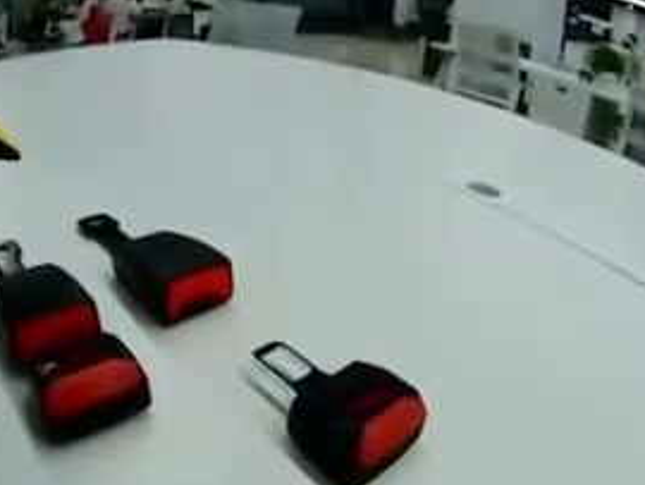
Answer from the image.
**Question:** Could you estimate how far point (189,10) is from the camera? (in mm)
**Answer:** approx. 5242mm

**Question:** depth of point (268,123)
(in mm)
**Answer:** approx. 688mm

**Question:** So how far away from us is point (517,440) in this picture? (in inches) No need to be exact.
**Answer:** approx. 9in

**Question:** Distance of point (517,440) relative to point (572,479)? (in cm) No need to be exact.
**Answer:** approx. 4cm

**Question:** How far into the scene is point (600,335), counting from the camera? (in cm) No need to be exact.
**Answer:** approx. 33cm

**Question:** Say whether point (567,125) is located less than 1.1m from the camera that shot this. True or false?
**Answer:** false

